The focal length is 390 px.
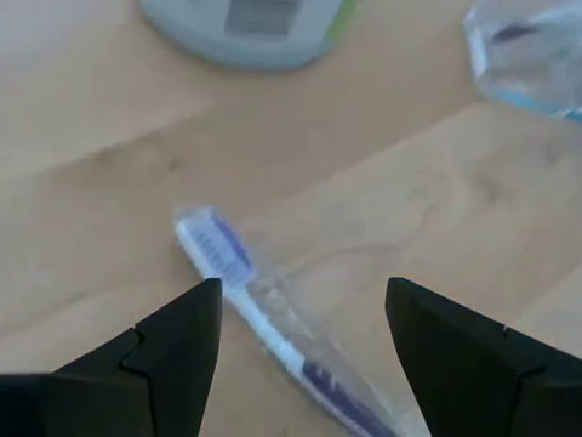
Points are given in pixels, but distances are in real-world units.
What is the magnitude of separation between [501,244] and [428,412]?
12.6 cm

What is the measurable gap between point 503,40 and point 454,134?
0.251 ft

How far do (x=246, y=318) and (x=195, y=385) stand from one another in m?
0.057

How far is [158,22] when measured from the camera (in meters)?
0.151

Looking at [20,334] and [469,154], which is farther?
[469,154]

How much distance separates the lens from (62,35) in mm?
148

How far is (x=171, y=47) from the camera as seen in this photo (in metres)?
0.162

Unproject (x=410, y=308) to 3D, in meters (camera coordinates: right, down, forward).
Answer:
(0.028, 0.021, 0.093)

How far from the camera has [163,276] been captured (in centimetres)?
13.5

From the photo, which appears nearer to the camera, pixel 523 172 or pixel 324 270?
pixel 324 270

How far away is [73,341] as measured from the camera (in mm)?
120

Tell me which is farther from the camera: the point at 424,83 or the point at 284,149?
the point at 424,83

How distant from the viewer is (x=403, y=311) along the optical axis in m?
0.097

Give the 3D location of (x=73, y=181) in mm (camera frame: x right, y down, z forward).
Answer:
(-77, -13, 134)

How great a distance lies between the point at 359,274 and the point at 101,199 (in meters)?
0.102

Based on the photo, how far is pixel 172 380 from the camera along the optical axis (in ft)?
0.221

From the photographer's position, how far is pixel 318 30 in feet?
0.530

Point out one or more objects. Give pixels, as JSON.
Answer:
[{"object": "clear wrapper", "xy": [240, 273]}]
